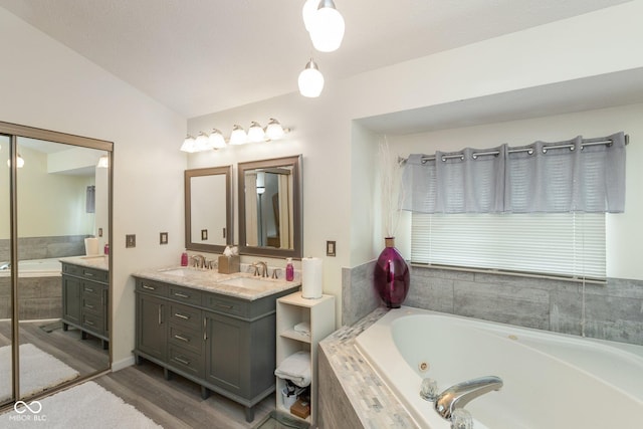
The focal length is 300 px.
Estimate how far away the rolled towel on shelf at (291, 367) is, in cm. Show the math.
Opposite edges: (274, 372), (311, 372)
Actual size ≈ 25.5 cm
Size in pixels = 311 − 274 = 37 px
Depth = focal length × actual size ÷ size in pixels = 300 × 25.5 ÷ 37 = 206.8 cm
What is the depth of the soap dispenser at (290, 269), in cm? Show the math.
Opposite edges: (289, 258), (289, 281)
Actual size ≈ 19.5 cm
Size in pixels = 281 − 258 = 23 px
Depth = focal length × actual size ÷ size in pixels = 300 × 19.5 ÷ 23 = 254.3 cm
